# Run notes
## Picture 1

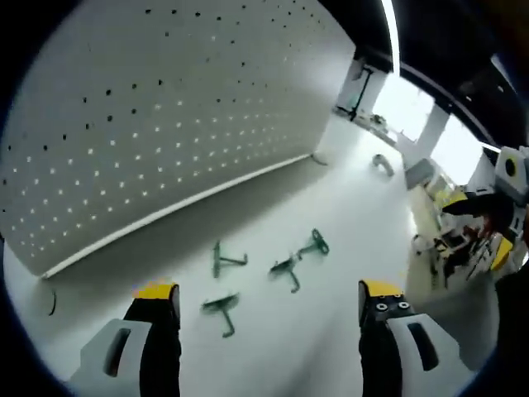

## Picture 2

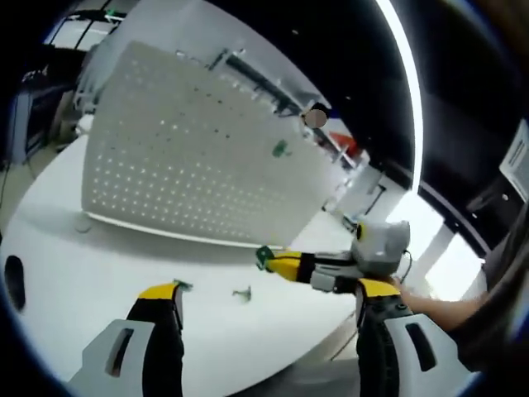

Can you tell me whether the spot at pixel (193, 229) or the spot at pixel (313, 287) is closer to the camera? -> The spot at pixel (313, 287).
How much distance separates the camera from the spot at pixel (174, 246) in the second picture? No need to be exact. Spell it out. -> Three hundred seventy-eight millimetres.
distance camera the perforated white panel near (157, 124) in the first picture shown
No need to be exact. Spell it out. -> One hundred forty-four millimetres.
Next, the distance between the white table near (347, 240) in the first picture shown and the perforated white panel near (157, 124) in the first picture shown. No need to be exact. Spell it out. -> Three hundred twenty-eight millimetres.
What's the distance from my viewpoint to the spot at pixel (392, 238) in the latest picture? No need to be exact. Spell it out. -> One hundred seventy-one millimetres.
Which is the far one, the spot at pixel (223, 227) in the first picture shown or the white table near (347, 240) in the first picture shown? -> The white table near (347, 240) in the first picture shown.
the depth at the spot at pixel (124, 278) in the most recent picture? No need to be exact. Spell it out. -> Two hundred twenty-three millimetres.
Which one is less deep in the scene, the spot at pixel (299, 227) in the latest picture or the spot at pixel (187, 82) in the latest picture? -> The spot at pixel (187, 82) in the latest picture.
